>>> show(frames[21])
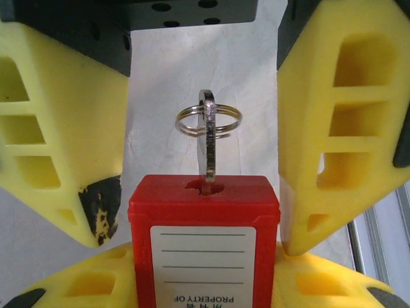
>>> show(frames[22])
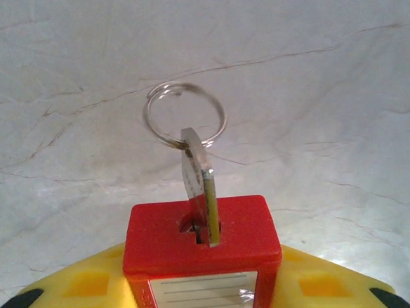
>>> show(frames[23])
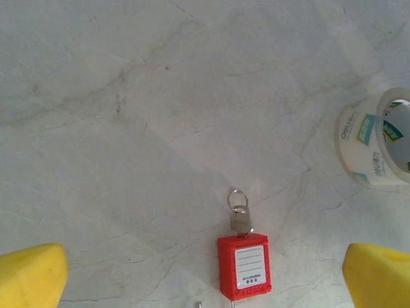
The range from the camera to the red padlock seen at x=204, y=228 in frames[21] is 6.8 centimetres.
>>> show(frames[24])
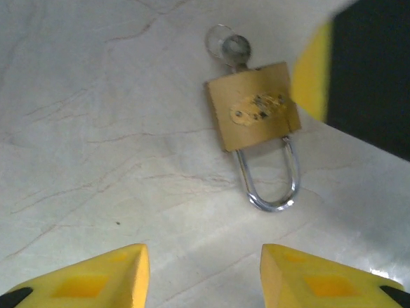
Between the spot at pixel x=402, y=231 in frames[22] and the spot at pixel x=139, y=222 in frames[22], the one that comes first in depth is the spot at pixel x=139, y=222 in frames[22].
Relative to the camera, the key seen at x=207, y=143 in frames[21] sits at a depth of 7.2 centimetres.
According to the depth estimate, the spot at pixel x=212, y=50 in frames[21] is 34.0 centimetres from the camera.
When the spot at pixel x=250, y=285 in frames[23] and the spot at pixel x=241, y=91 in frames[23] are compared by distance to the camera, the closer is the spot at pixel x=250, y=285 in frames[23].
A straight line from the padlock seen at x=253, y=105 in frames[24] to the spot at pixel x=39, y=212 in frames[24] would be 12.2 centimetres long.
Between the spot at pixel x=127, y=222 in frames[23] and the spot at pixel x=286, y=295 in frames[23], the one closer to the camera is the spot at pixel x=127, y=222 in frames[23].
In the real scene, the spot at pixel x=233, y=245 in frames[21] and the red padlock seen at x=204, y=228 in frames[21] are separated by 0.9 centimetres, point to point.
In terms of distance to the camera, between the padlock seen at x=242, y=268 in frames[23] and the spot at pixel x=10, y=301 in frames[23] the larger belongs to the padlock seen at x=242, y=268 in frames[23].
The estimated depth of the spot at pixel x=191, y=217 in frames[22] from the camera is 7.6 centimetres.
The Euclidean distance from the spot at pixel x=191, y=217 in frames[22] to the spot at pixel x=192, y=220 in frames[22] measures 0.1 centimetres.
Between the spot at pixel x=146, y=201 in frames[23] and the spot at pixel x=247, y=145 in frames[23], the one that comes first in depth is the spot at pixel x=146, y=201 in frames[23].
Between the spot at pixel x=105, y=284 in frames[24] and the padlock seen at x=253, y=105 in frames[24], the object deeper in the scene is the padlock seen at x=253, y=105 in frames[24].
